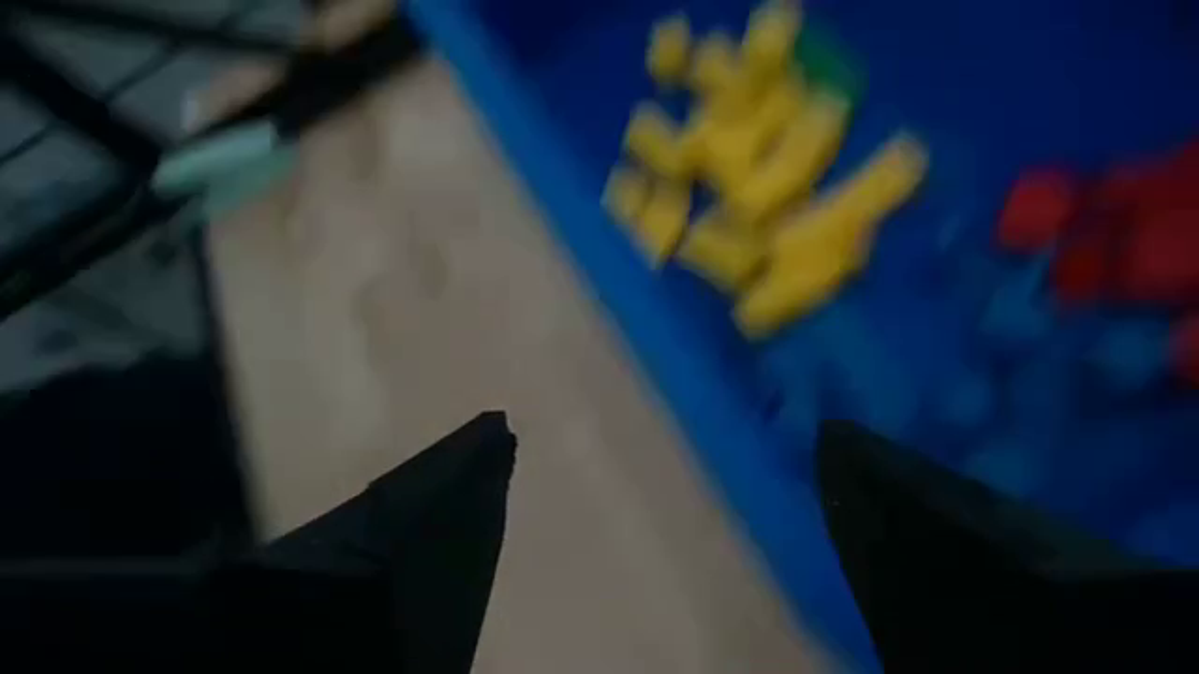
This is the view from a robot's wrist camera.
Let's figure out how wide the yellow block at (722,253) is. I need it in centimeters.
Roughly 3.8cm.

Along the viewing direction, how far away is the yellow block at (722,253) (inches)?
I'd estimate 16.2in.

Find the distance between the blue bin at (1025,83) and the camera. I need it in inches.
Looks like 16.7in.

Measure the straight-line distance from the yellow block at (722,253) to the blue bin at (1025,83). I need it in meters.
The distance is about 0.250m.

